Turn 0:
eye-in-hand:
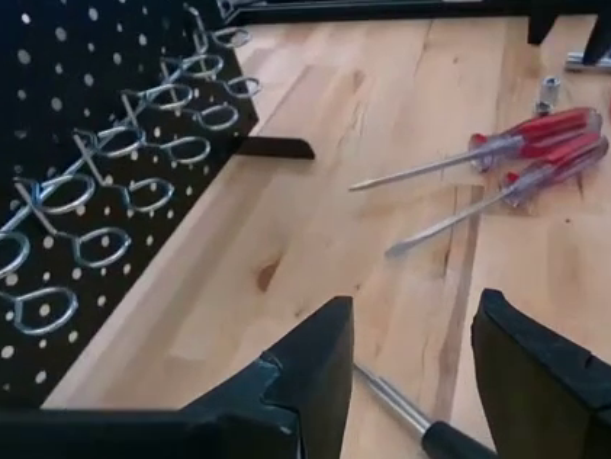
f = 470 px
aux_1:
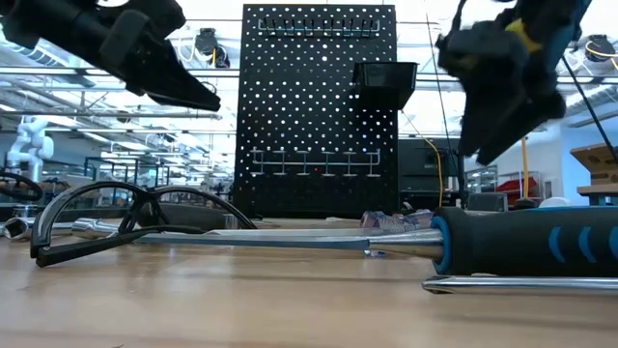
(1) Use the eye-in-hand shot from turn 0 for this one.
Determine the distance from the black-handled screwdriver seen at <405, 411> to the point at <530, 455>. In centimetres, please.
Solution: 17.8
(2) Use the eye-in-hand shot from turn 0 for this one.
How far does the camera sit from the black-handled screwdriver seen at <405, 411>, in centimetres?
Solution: 23.8
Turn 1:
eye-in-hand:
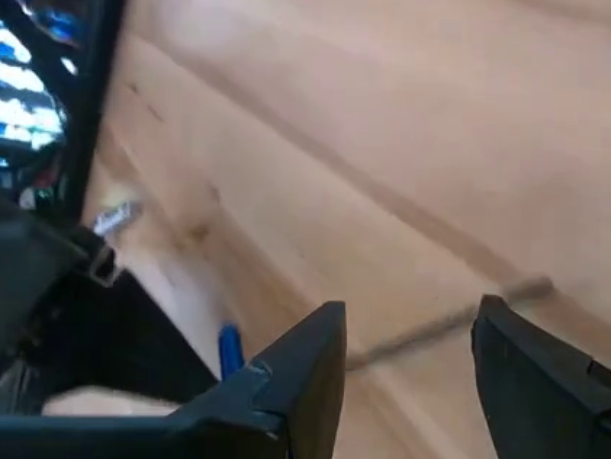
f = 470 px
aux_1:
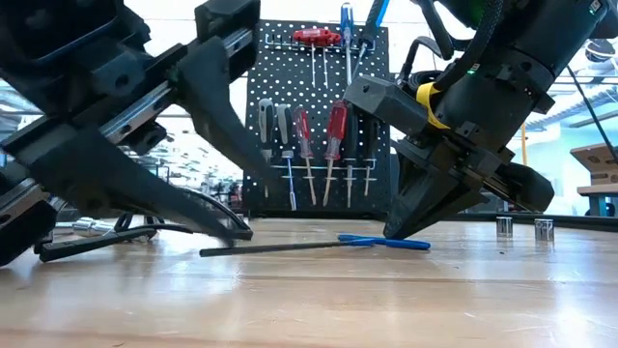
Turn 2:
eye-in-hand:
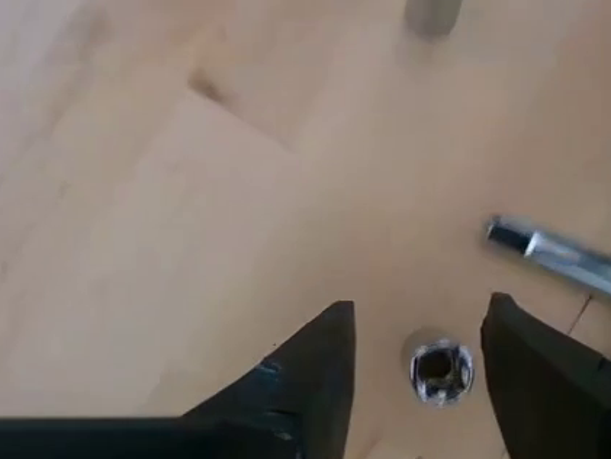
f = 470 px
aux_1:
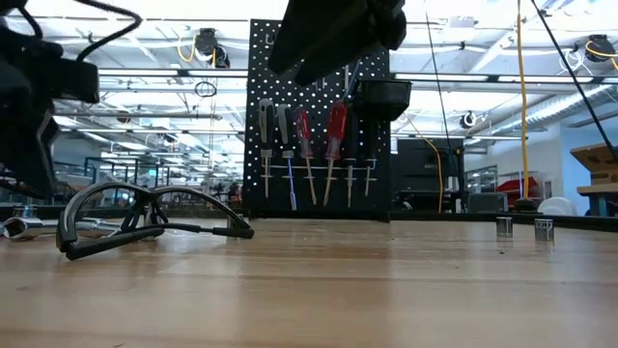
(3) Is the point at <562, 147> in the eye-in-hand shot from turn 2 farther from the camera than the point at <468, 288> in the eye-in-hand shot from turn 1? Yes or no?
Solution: Yes
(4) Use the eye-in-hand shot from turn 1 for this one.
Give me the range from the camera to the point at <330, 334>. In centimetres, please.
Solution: 8.3
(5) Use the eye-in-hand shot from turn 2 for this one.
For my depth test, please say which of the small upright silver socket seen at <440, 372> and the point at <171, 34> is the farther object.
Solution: point at <171, 34>
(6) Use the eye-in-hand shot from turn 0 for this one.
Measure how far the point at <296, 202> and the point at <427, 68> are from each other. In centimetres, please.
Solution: 23.3
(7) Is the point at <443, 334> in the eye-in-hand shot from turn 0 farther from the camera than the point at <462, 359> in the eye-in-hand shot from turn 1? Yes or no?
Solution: Yes
